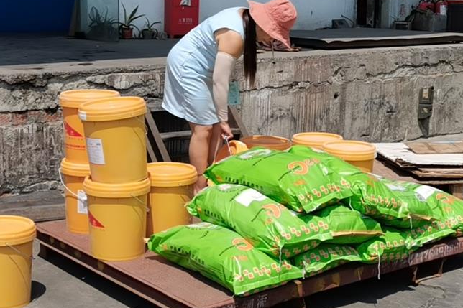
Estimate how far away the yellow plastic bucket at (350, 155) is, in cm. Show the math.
Edges: (324, 144), (373, 169)
Actual size ≈ 39.4 cm
Size in the image = √((373 − 324)² + (169 − 144)²) = 55 px
Focal length ≈ 800 px
Distance from the camera = focal length × actual size / size in the image = 800 × 39.4 / 55 = 573.1 cm
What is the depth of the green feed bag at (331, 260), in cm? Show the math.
Edges: (296, 266), (355, 248)
Actual size ≈ 33.7 cm
Size in the image = √((355 − 296)² + (266 − 248)²) = 62 px
Distance from the camera = focal length × actual size / size in the image = 800 × 33.7 / 62 = 434.8 cm
